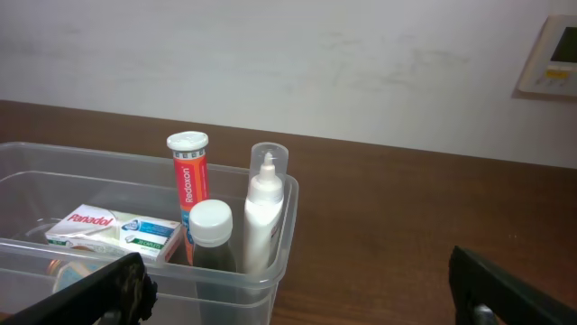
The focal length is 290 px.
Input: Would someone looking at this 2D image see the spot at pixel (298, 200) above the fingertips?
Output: Yes
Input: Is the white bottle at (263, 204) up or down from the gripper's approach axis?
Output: Down
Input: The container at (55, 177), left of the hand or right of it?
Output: Left
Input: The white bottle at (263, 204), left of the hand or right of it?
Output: Left
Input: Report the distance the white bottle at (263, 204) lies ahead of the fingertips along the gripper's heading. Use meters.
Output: 0.132 meters
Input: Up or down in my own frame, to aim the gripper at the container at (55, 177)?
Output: Down
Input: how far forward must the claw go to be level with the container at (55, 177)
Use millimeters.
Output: 214 millimeters
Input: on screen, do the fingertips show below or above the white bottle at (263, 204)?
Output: Below
